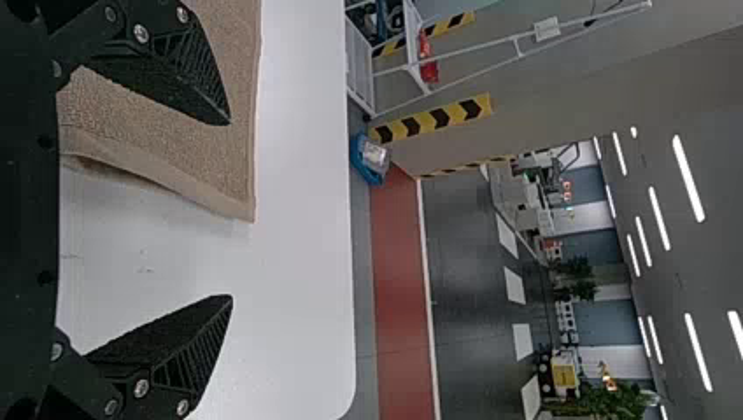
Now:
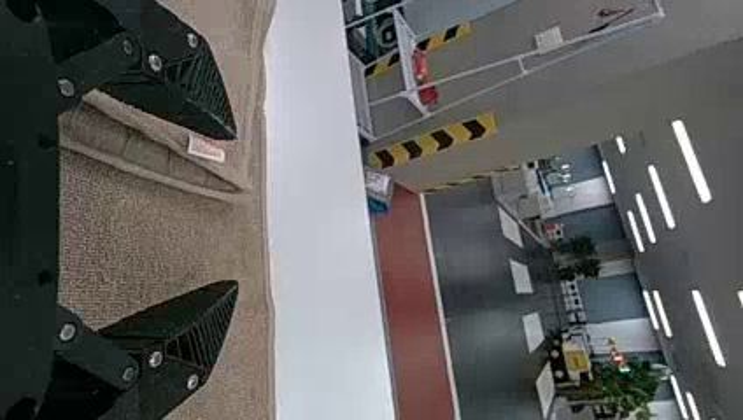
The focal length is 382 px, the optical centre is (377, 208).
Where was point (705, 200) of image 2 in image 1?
[699, 219]
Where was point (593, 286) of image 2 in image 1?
[588, 309]
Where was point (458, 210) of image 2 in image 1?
[454, 207]
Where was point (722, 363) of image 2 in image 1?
[710, 387]
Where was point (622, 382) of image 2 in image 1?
[609, 401]
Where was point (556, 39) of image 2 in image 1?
[553, 27]
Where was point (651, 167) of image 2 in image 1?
[650, 188]
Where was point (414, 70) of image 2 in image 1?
[418, 49]
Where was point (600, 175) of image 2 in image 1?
[602, 199]
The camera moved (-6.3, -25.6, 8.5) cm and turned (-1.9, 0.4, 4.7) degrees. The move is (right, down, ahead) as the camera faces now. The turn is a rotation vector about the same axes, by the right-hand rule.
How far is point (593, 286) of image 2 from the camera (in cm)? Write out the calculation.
Same point in image 1: (588, 309)
Lens distortion: small
Without the rotation = (588, 309) rotated by (1.9, -0.4, -4.7) degrees = (590, 278)
Shift in y = 278 − 286 = -8 px, too small to triangulate
Estimated depth ≈ 1283.7 cm
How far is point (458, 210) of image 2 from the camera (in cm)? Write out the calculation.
Same point in image 1: (454, 207)
Lens distortion: small
Without the rotation = (454, 207) rotated by (1.9, -0.4, -4.7) degrees = (450, 188)
Shift in y = 188 − 210 = -22 px
Pixels from centre = 188 − 208 = -20 px
Depth = (focal length × move down − pixels from centre × move ahead) / shift = (382 × (-25.6) − (-20) × 8.5) / (-22) = (-9779.2 − (-170)) / (-22) = -9609.2 / (-22) = 436.8 cm
